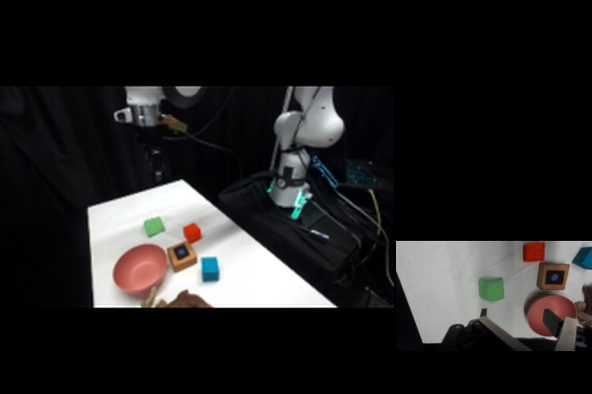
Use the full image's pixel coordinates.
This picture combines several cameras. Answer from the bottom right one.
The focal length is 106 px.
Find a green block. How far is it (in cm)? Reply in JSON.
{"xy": [490, 289], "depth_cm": 38.6}
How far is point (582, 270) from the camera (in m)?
0.391
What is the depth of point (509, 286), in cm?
42.5
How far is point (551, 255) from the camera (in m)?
0.379
